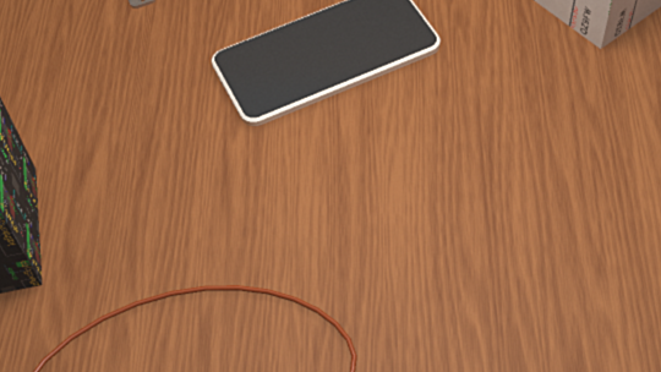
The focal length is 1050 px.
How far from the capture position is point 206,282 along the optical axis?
0.68 m

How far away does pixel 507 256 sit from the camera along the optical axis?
2.215ft

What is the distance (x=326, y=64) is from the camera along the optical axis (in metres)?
0.77

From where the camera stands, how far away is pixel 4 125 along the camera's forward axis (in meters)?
0.66

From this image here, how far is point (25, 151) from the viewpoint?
0.71 metres

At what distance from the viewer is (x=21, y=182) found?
68.0 centimetres

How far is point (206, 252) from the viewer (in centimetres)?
68.9

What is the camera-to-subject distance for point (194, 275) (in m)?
0.68

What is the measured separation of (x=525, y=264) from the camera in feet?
2.20
